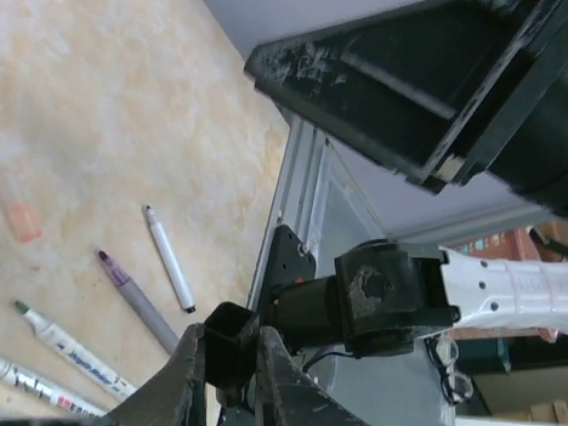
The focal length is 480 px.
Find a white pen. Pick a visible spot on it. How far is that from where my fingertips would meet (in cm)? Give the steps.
Where the fingertips would meet: pixel (234, 338), depth ≈ 14.9 cm
White pen: pixel (162, 243), depth ≈ 34.8 cm
Forward = object depth - fingertip depth = 34.8 - 14.9 = 19.9 cm
Right of the fingertips ≈ -5.2 cm
Down from the fingertips ≈ -4.4 cm
Straight-line distance = √(forward² + right² + down²) = √(19.9² + (-5.2)² + (-4.4)²) = 21.0 cm
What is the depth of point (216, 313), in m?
0.132
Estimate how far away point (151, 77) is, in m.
0.387
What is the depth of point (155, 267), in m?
0.346
